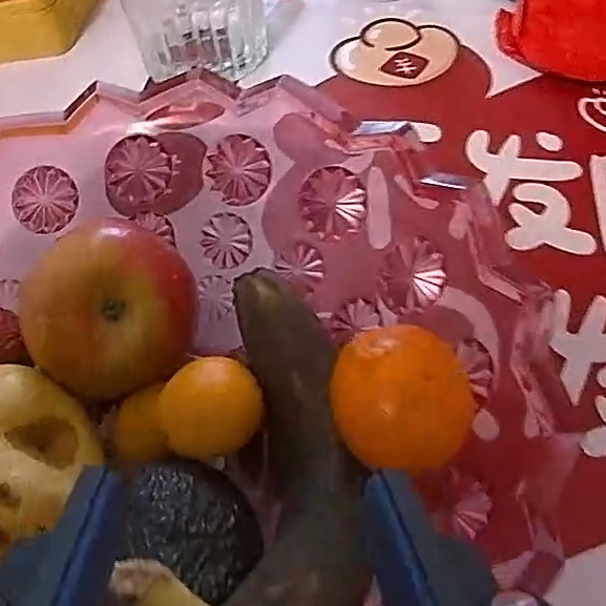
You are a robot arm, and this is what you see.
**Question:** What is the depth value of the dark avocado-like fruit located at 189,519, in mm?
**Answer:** about 177 mm

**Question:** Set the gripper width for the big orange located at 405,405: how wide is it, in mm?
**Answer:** about 39 mm

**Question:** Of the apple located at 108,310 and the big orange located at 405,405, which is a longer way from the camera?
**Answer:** the apple

